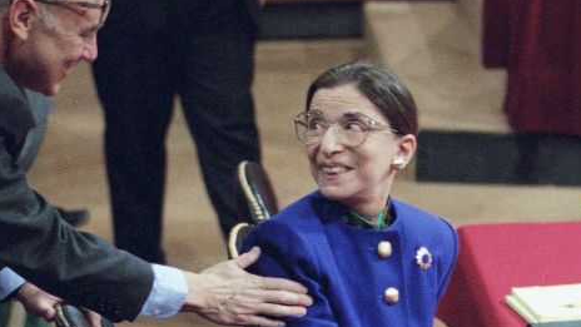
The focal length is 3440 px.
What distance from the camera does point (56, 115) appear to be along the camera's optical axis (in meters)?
14.2

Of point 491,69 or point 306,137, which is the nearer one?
point 306,137

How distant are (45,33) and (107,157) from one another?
4477mm

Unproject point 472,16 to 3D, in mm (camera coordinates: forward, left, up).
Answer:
(14184, -747, 602)

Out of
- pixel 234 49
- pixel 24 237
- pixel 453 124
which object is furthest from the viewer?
pixel 453 124

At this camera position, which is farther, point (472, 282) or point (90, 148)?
point (90, 148)

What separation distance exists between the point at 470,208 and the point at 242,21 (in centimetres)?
175

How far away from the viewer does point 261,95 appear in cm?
1441

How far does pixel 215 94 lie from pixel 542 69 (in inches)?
78.0

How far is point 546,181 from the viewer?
38.1ft

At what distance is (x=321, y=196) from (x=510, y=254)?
1.16 m

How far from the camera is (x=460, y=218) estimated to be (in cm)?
1108

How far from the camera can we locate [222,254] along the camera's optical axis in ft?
35.1

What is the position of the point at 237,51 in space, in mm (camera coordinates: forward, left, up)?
(9744, 150, 315)

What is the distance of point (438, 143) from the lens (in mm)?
11790

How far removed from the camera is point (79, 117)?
1426 cm

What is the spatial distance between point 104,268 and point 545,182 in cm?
619

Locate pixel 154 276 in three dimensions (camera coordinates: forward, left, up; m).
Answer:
(5.54, 0.22, -0.18)

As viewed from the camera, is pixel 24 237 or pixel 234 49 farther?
pixel 234 49

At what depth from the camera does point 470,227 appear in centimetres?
691

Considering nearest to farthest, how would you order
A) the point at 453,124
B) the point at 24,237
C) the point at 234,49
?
the point at 24,237 < the point at 234,49 < the point at 453,124

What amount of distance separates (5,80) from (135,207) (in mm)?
4687

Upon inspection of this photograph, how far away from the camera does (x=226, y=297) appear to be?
520 cm
